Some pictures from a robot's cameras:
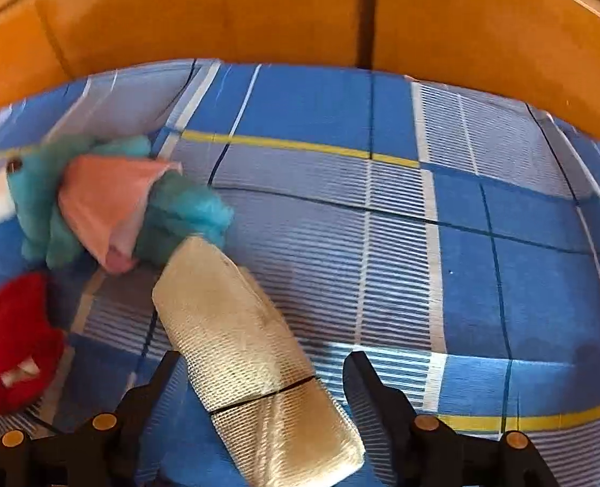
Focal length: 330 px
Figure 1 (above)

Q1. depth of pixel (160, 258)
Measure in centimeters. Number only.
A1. 14.8

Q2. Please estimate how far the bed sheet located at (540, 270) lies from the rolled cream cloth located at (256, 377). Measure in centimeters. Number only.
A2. 17.3

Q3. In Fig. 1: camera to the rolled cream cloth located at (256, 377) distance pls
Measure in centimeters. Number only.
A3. 10.5

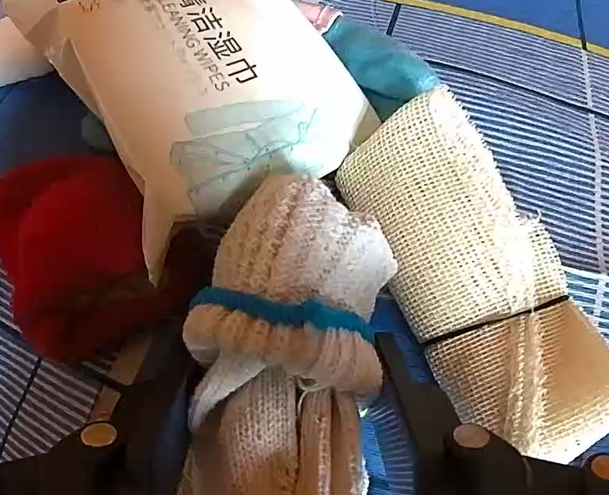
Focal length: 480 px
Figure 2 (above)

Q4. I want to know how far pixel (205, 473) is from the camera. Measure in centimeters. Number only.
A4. 8.9

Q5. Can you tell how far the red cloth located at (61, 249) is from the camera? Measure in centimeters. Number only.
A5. 11.9

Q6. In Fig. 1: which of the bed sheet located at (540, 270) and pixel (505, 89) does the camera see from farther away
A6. pixel (505, 89)

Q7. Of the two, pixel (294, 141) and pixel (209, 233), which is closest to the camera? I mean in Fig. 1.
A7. pixel (209, 233)

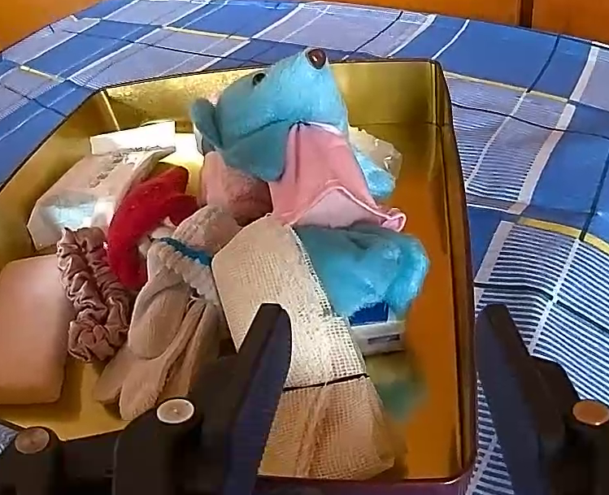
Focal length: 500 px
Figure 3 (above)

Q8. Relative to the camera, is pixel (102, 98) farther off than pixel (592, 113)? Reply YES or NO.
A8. YES.

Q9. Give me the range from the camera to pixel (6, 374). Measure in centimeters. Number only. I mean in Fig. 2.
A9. 13.8

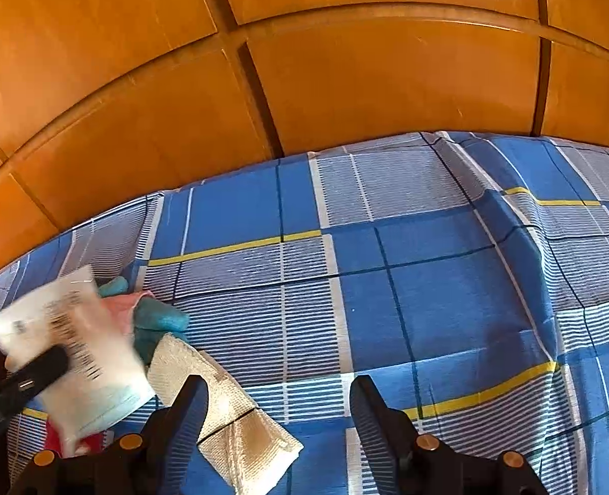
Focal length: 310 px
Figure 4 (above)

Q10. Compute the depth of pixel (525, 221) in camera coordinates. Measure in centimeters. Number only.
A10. 20.5

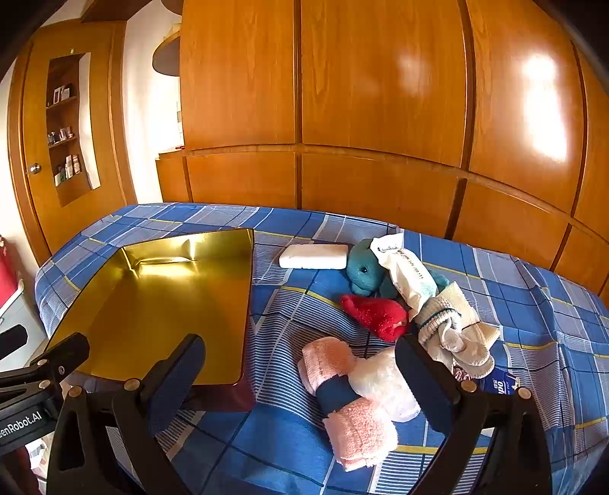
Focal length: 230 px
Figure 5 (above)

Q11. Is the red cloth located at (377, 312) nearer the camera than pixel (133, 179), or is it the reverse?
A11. red cloth located at (377, 312)

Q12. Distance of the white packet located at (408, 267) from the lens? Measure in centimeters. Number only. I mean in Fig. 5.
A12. 26.1

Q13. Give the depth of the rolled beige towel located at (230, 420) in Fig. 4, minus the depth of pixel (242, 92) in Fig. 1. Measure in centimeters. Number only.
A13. -9.6

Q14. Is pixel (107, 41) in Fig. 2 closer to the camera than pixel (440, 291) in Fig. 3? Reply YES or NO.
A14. YES.

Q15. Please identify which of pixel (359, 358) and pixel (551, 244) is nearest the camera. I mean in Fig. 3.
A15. pixel (359, 358)

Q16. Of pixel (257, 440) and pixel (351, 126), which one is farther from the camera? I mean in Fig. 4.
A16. pixel (351, 126)

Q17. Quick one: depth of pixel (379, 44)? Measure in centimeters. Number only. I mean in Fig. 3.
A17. 44.7

